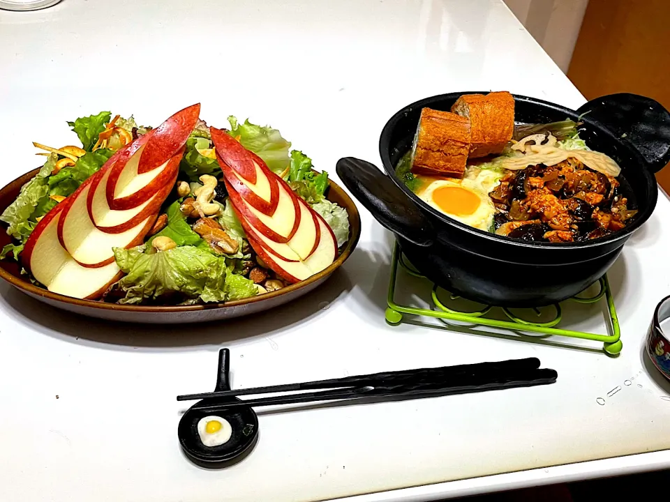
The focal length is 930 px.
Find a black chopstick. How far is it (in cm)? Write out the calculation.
Position in the image: (398, 391)
Endpoints: (192, 408), (555, 374)
Size in pixels = √((555 − 192)² + (408 − 374)²) = 365 px
True size ≈ 22.1 cm
Distance = focal length × true size ÷ size in pixels = 930 × 22.1 ÷ 365 = 56.3 cm
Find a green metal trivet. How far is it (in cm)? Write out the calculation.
Position in the image: (514, 320)
Endpoints: (390, 295), (618, 328)
Size in pixels = √((618 − 390)² + (328 − 295)²) = 230 px
True size ≈ 14.9 cm
Distance = focal length × true size ÷ size in pixels = 930 × 14.9 ÷ 230 = 60.2 cm
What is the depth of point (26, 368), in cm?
57.2
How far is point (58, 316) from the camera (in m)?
0.60
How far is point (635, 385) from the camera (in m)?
0.58
